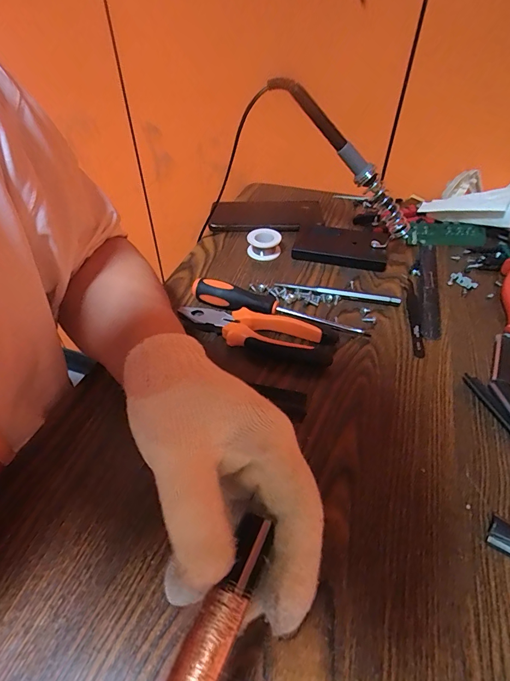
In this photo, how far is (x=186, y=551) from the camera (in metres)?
0.156

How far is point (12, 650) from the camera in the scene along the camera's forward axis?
0.679 ft

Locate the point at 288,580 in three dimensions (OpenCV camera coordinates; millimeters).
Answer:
(15, 105, 163)

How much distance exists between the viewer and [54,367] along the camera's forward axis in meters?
0.323

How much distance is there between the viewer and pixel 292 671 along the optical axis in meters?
0.200

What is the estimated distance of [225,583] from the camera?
6.36 inches

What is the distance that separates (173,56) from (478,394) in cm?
60.7

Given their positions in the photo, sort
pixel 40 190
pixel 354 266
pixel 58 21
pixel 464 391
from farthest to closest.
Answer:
pixel 58 21 → pixel 354 266 → pixel 464 391 → pixel 40 190

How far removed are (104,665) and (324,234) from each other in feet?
1.551

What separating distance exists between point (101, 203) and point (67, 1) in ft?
1.580

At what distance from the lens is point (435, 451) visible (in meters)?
0.285

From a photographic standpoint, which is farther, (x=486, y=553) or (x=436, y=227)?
(x=436, y=227)

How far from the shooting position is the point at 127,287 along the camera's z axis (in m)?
0.316

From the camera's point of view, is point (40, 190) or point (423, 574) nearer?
point (423, 574)

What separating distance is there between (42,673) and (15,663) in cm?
1.7

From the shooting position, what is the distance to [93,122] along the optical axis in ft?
2.323

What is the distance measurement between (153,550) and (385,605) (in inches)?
5.74

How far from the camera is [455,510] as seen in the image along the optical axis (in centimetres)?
25.6

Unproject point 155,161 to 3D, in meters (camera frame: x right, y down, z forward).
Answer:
(-0.187, -0.336, 0.699)

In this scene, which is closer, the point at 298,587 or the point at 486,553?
the point at 298,587

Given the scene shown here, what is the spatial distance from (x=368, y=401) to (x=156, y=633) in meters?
0.219

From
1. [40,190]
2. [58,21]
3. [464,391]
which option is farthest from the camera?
[58,21]

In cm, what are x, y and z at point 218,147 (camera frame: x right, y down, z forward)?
(-5.9, -31.1, 60.2)
